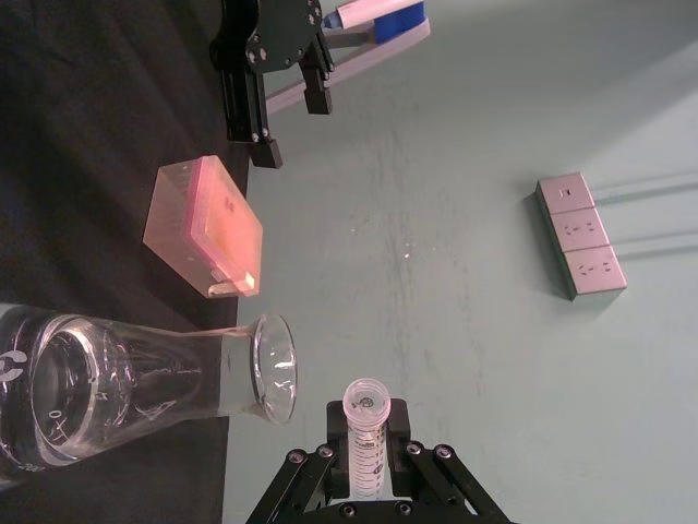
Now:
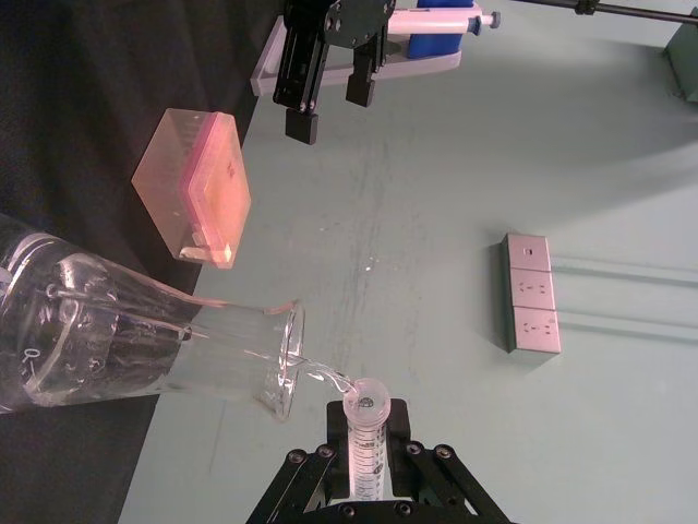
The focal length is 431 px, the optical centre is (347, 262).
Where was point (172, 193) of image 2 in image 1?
[180, 242]
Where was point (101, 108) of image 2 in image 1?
[96, 188]
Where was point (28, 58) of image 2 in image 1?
[18, 168]
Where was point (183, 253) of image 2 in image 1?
[212, 292]
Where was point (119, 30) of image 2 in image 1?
[92, 115]
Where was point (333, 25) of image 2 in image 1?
[257, 56]
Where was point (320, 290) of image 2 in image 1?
[365, 289]
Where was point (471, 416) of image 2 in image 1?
[548, 374]
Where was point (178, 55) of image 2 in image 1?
[156, 117]
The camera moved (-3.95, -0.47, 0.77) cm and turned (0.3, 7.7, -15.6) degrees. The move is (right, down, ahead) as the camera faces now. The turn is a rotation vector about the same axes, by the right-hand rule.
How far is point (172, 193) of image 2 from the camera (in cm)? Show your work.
Match in image 1: (180, 242)
Lens distortion: small
Corrected for the turn = (180, 242) rotated by (-0.3, -7.7, 15.6) degrees = (122, 188)
Shift in x = 122 − 172 = -50 px
Pixels from centre = 122 − 347 = -225 px
Depth = (focal length × move right − pixels from centre × move ahead) ÷ shift = (431 × (-3.95) − (-225) × 0.77) ÷ (-50) = (-1702.45 − (-173.25)) ÷ (-50) = -1529.2 ÷ (-50) = 30.6 cm
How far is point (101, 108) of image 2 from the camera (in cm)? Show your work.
Match in image 1: (96, 188)
Lens distortion: small
Corrected for the turn = (96, 188) rotated by (-0.3, -7.7, 15.6) degrees = (45, 105)
Shift in x = 45 − 101 = -56 px
Pixels from centre = 45 − 347 = -302 px
Depth = (focal length × move right − pixels from centre × move ahead) ÷ shift = (431 × (-3.95) − (-302) × 0.77) ÷ (-56) = (-1702.45 − (-232.54)) ÷ (-56) = -1469.91 ÷ (-56) = 26.2 cm
